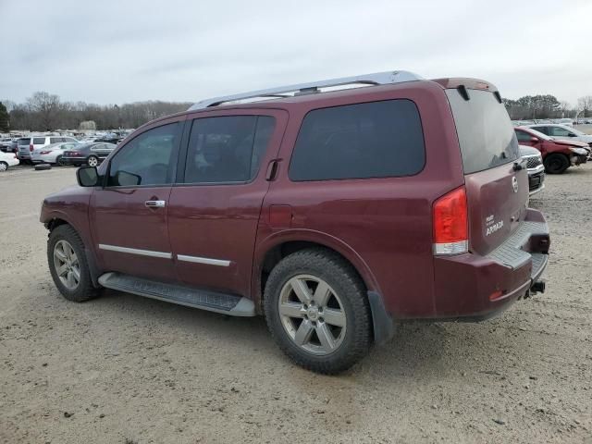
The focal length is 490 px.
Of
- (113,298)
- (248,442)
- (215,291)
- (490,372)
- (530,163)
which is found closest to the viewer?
(248,442)

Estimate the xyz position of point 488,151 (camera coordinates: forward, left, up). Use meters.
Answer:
(3.13, -1.23, 0.45)

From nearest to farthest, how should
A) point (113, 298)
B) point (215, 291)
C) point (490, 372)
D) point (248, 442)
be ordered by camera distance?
point (248, 442), point (490, 372), point (215, 291), point (113, 298)

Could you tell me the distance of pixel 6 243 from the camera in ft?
25.5

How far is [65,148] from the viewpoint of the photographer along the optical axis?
2936cm

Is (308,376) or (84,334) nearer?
(308,376)

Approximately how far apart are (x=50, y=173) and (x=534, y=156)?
2151 centimetres

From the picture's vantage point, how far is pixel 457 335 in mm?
3711

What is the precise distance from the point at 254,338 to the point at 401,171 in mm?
1857

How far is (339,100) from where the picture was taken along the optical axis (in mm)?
3154

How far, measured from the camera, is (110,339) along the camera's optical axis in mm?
3963

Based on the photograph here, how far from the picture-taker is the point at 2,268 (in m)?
6.28

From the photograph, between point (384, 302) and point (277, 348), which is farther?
point (277, 348)

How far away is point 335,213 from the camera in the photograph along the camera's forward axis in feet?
9.79

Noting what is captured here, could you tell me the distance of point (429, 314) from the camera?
2832 millimetres

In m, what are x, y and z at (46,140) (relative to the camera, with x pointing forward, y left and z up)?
(30.17, 15.32, 5.03)

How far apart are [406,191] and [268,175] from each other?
1.02 metres

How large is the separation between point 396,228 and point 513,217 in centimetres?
110

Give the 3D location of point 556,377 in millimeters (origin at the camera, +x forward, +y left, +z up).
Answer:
(3021, -1603, -959)

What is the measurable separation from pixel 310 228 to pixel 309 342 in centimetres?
80

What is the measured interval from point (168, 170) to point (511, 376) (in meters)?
2.93

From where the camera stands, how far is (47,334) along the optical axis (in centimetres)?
413

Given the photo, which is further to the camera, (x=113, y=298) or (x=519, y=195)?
(x=113, y=298)
